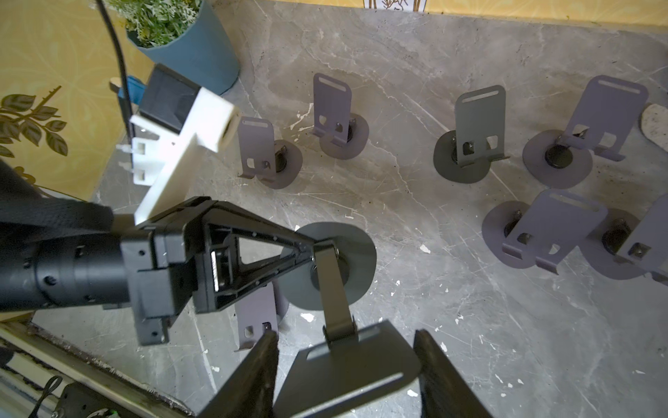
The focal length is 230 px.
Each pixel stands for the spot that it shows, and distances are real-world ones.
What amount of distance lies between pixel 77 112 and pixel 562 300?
864mm

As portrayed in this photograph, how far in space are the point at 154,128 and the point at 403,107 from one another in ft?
1.18

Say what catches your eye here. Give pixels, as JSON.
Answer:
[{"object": "flat plate", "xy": [346, 376]}]

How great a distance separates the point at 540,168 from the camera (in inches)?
13.53

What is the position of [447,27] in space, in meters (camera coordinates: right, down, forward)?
(0.195, -0.312, 0.430)

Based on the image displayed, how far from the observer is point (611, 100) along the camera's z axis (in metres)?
0.27

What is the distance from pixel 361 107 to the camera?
0.41 meters

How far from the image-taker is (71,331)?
39.7cm

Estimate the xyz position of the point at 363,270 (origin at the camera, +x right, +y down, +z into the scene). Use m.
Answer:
(0.020, 0.048, 0.200)

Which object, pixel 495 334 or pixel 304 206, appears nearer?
pixel 495 334

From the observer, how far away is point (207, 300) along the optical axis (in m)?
0.16

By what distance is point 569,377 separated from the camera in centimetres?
27.9

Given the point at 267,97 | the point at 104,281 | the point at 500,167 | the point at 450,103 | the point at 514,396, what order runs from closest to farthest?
the point at 104,281 → the point at 514,396 → the point at 500,167 → the point at 450,103 → the point at 267,97

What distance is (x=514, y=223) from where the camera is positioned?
329 mm

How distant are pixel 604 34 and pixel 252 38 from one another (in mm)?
632

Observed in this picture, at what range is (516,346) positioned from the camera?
295 millimetres

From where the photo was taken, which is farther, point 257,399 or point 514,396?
point 514,396

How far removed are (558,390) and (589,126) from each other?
11.65 inches
